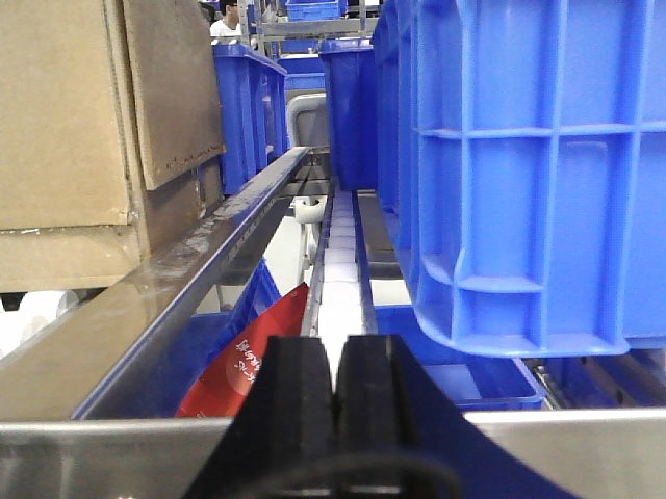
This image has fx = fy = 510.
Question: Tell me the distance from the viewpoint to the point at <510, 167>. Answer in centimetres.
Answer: 19.3 centimetres

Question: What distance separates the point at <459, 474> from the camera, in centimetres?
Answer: 6.6 centimetres

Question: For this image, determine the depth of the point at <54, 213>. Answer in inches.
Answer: 11.4 inches

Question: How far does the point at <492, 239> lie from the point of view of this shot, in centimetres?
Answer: 19.7 centimetres

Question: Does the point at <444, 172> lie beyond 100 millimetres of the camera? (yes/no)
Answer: Yes

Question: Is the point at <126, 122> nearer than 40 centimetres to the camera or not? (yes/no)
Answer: Yes

